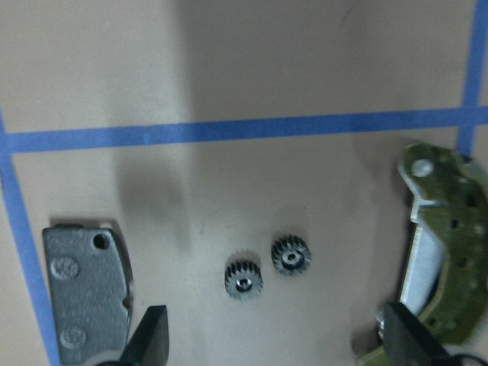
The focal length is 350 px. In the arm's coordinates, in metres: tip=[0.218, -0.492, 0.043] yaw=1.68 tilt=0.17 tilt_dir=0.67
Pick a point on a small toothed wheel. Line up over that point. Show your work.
Small toothed wheel: pixel (290, 253)
Going straight down, the gripper lands at: (259, 261)
Gap right in the picture ≈ 0.017 m
Gap up in the picture ≈ 0.007 m
Picture right, in the arm's axes = (cos(yaw), sin(yaw)) = (cos(1.68), sin(1.68)) = (-0.109, 0.994)
Picture up, in the arm's axes = (-sin(yaw), cos(yaw)) = (-0.994, -0.109)
Move = gap right * picture right + gap up * picture up = 0.017 * (-0.109, 0.994) + 0.007 * (-0.994, -0.109) = (-0.009, 0.016) m
Target = tip + move = (0.218, -0.492) + (-0.009, 0.016) = (0.209, -0.476) m
Length of the move = sqrt((-0.009)^2 + 0.016^2) = 0.018 m
Already lined up (within 0.02 m)? 0.018 < 0.02, so yes
